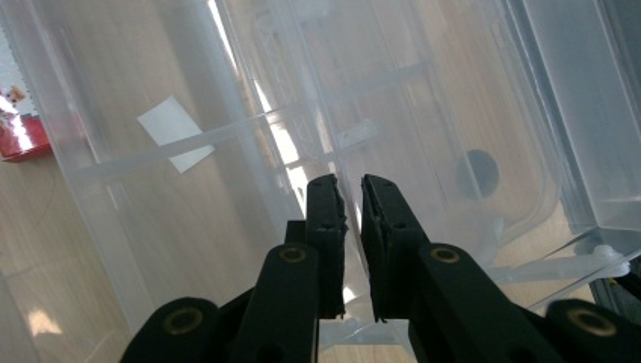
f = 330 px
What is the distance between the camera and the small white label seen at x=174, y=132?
26.7 cm.

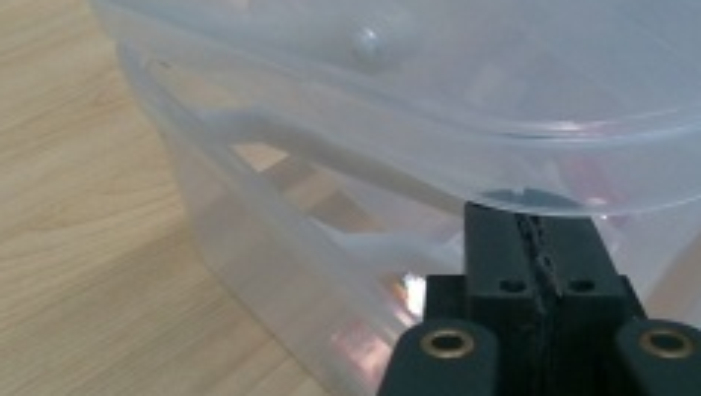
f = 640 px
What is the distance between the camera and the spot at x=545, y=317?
7.9 cm.

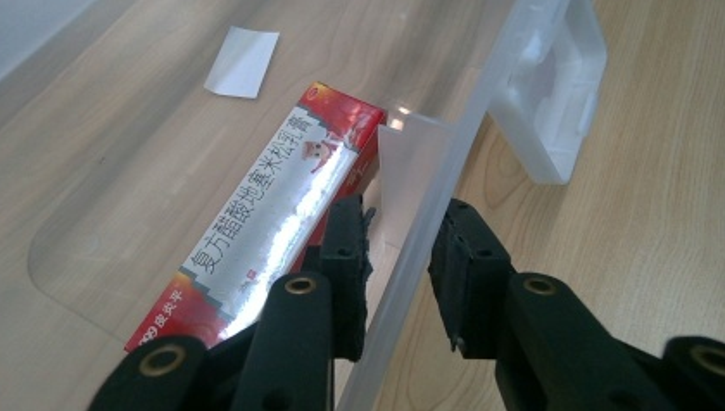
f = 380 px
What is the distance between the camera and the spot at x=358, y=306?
8.0 cm.

